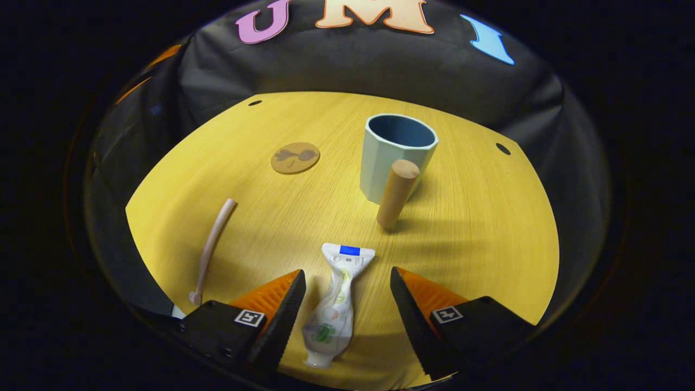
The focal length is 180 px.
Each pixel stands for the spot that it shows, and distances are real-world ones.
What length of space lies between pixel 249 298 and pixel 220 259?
120mm

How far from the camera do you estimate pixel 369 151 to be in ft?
0.536

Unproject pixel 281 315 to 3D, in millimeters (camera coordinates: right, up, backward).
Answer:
(-38, -74, -72)

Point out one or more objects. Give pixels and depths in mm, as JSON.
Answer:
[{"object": "desk", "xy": [478, 228], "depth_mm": 186}, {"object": "toothpaste", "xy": [334, 310], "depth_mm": 122}]

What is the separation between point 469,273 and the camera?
0.151m

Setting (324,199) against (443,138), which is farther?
(443,138)

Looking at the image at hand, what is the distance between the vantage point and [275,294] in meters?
0.095

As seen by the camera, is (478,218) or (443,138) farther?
(443,138)

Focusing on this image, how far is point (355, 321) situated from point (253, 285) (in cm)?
11.3

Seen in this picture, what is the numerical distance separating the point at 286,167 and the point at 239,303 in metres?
0.217

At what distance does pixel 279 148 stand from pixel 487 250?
37.0 centimetres

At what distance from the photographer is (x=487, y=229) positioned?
0.184 m

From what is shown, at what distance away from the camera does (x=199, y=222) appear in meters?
0.186

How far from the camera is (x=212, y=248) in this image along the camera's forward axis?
0.539ft

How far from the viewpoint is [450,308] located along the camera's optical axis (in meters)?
0.064

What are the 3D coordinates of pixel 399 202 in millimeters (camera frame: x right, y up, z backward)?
(42, -3, -136)

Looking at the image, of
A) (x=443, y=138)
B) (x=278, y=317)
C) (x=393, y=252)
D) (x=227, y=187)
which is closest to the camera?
(x=278, y=317)

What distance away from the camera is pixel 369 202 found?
213mm
